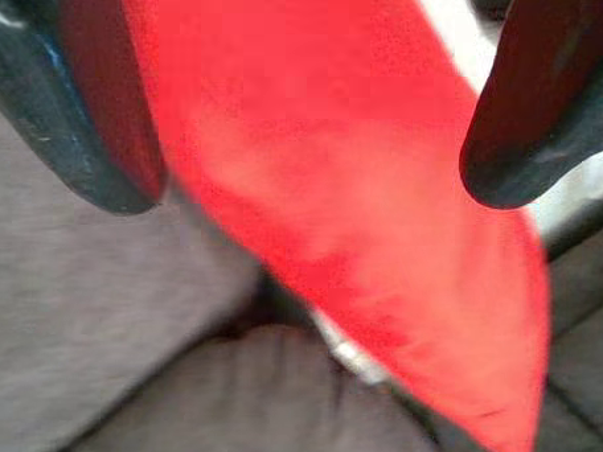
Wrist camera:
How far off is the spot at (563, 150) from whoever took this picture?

approx. 7.5 cm

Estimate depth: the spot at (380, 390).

approx. 31.7 cm

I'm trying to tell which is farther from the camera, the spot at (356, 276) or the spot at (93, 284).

the spot at (93, 284)

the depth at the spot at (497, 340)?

approx. 25.5 cm

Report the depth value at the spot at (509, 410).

approx. 31.0 cm

